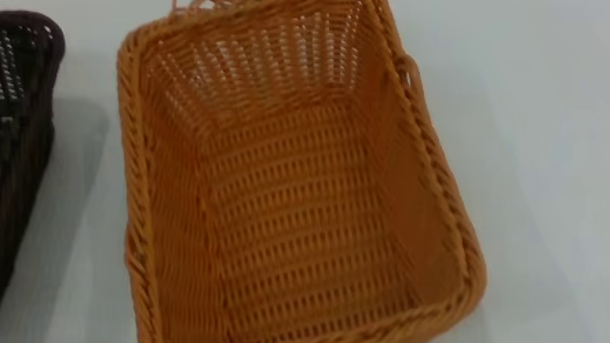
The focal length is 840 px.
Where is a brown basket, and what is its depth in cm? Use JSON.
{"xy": [293, 182], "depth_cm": 59.4}
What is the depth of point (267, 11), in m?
0.58
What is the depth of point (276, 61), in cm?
61.1
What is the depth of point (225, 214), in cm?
58.8
